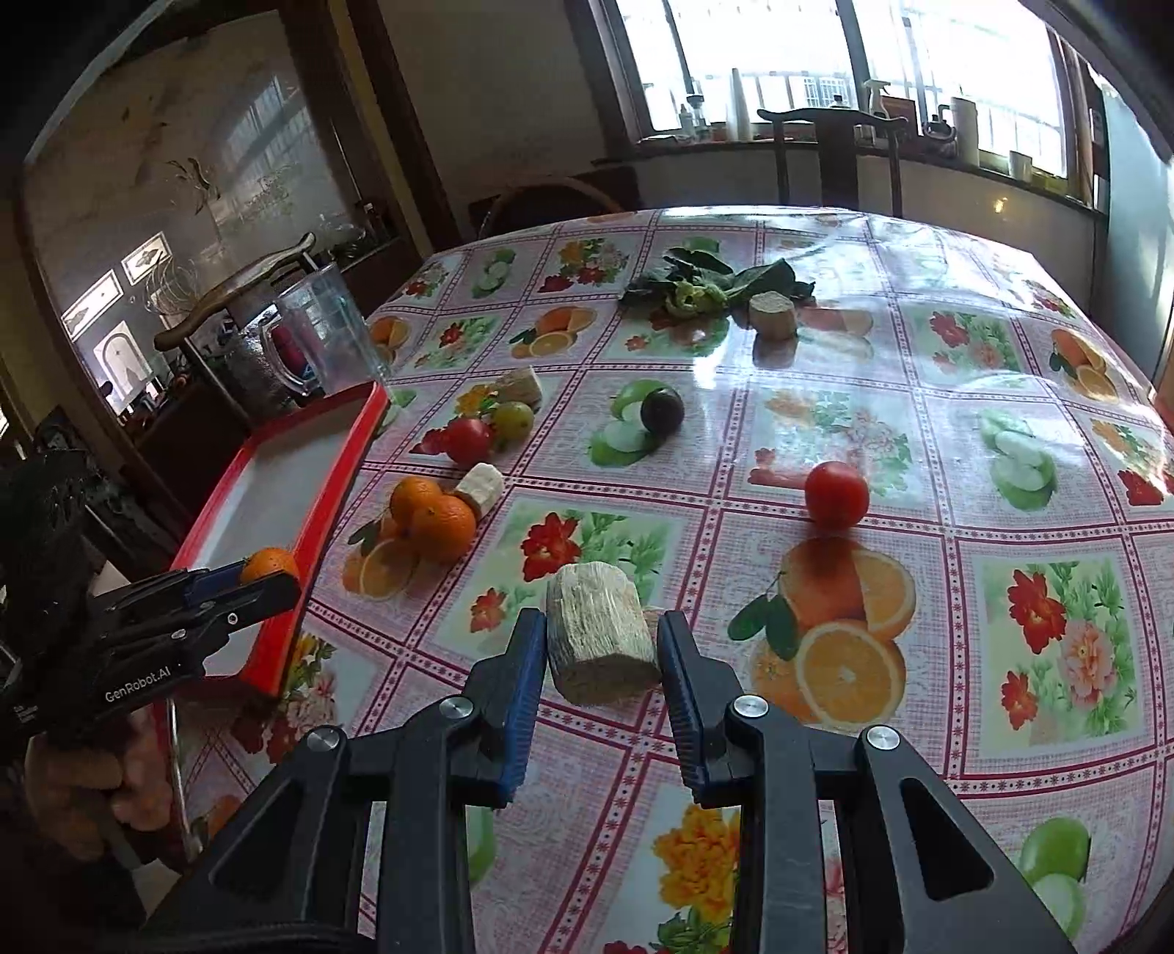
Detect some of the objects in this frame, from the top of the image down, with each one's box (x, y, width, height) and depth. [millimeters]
1. clear glass pitcher: [263, 264, 129, 132], 359 mm
2. green round fruit: [610, 379, 56, 40], 305 mm
3. green round fruit: [491, 401, 43, 42], 288 mm
4. red tomato: [444, 418, 48, 50], 279 mm
5. red tomato: [804, 461, 65, 70], 180 mm

